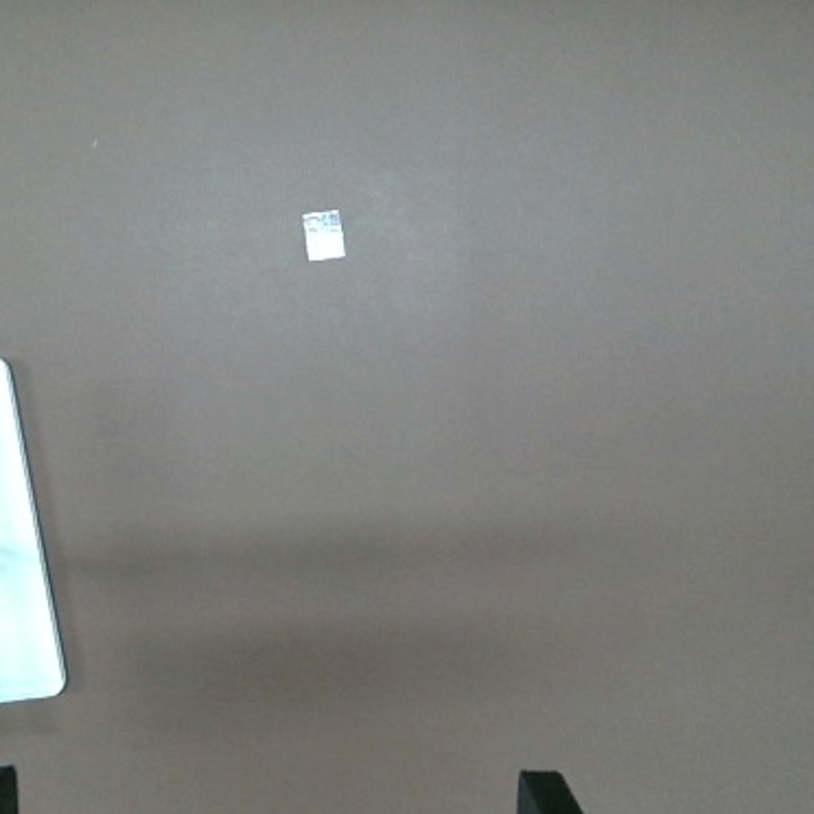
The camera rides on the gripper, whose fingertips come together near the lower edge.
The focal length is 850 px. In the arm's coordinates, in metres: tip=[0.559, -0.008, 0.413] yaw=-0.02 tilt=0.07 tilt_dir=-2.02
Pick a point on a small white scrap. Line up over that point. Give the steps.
Small white scrap: at (320, 226)
Spot straight below the gripper: (327, 464)
Error right in the image ≈ -0.002 m
Error up in the image ≈ 0.158 m
Image right, in the arm's axes = (cos(yaw), sin(yaw)) = (cos(-0.02), sin(-0.02)) = (1.000, -0.020)
Image up, in the arm's axes = (-sin(yaw), cos(yaw)) = (0.020, 1.000)
Move = error right × image right + error up × image up = -0.002 × (1.000, -0.020) + 0.158 × (0.020, 1.000) = (0.001, 0.158) m
Target = tip + move = (0.559, -0.008) + (0.001, 0.158) = (0.560, 0.150) m
Distance to move = √(0.001² + 0.158²) = 0.158 m
Lined up to begin with (within 0.02 m)? 0.158 ≥ 0.02, so no
